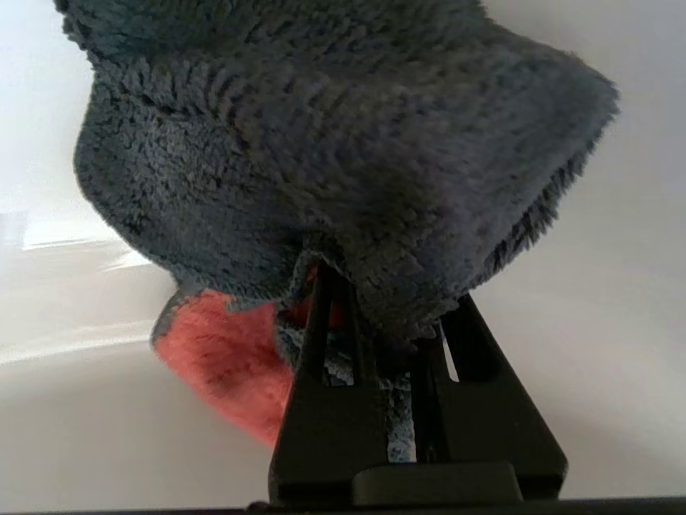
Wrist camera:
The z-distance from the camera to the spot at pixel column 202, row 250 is 11.4 centimetres.
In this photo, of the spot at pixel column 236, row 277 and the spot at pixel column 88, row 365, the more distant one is the spot at pixel column 88, row 365.
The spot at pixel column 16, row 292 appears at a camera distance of 15.4 centimetres.
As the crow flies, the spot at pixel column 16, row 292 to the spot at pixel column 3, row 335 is 2.2 centimetres.
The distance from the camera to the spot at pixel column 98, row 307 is 16.4 centimetres.
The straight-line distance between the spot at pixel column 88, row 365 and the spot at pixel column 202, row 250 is 9.9 centimetres.
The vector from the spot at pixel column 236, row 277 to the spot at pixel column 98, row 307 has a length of 7.7 centimetres.
